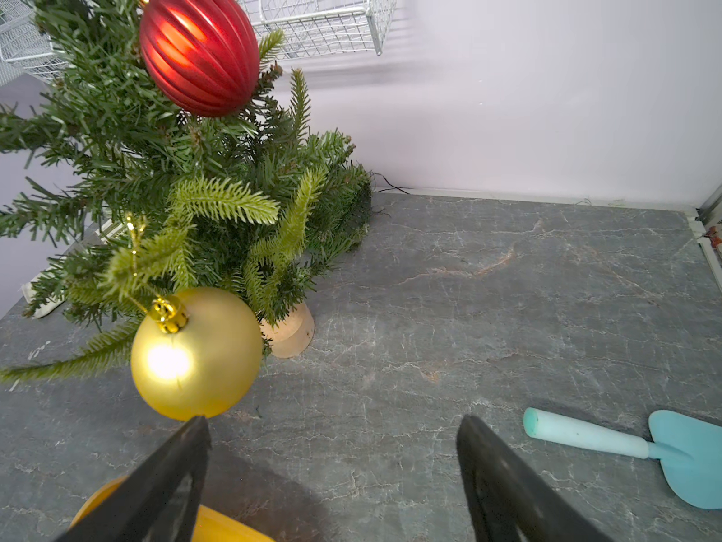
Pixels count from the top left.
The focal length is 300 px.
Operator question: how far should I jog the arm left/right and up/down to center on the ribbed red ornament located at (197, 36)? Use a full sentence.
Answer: To face the ribbed red ornament located at (197, 36) head-on, the hand should translate 2.4 inches left and 4.4 inches up.
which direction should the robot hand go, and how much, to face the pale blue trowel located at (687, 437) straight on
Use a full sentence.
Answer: In the wrist camera view, aligning the jaws with the pale blue trowel located at (687, 437) takes a move of 13.4 inches right and 7.2 inches down.
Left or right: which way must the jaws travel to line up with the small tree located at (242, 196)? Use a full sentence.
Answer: With respect to the fingers, the small tree located at (242, 196) is located on the left.
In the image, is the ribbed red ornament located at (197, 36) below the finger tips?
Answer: No.
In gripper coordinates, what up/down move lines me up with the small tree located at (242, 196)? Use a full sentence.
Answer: The gripper's vertical error to the small tree located at (242, 196), expressed in its own frame, is 1.8 inches up.
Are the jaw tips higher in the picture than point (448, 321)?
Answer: No.
